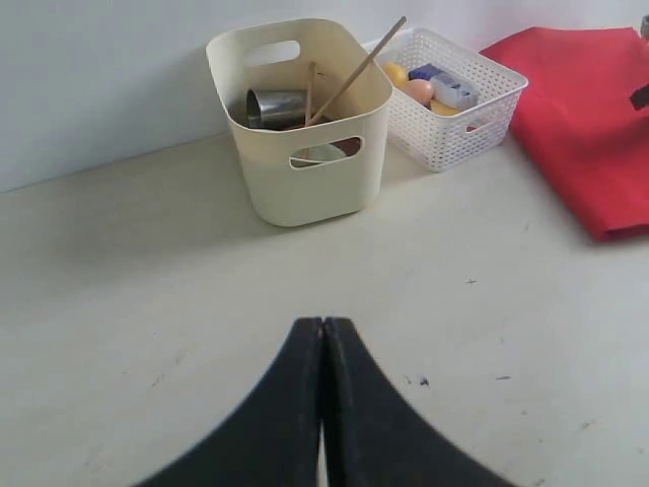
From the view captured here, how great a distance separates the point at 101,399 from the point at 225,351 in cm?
11.2

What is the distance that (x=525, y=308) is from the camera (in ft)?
1.60

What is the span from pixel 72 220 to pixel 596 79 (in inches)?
30.12

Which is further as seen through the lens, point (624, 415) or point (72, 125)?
point (72, 125)

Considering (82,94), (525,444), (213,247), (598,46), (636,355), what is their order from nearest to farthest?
1. (525,444)
2. (636,355)
3. (213,247)
4. (82,94)
5. (598,46)

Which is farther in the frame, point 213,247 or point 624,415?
point 213,247

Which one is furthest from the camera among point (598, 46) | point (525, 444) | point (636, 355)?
point (598, 46)

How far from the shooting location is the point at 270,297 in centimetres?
51.2

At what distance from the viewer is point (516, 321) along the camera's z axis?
0.48 meters

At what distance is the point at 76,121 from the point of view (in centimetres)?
63.6

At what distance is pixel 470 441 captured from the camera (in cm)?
40.1

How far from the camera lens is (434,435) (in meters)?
0.07

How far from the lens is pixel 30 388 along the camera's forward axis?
45.5cm

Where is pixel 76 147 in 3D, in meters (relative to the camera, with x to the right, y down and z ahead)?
(-0.322, -0.096, 0.659)

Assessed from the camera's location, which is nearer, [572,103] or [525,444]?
[525,444]

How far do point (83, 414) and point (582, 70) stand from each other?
2.645ft

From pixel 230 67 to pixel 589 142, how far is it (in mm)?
477

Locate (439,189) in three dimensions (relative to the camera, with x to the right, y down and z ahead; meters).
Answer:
(0.145, -0.039, 0.619)

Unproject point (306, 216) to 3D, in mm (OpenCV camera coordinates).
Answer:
(-18, -5, 568)

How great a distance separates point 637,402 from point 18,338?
564 mm

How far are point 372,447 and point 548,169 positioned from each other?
62.8cm

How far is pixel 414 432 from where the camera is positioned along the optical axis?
0.07 m

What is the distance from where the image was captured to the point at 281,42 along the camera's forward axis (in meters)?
0.67
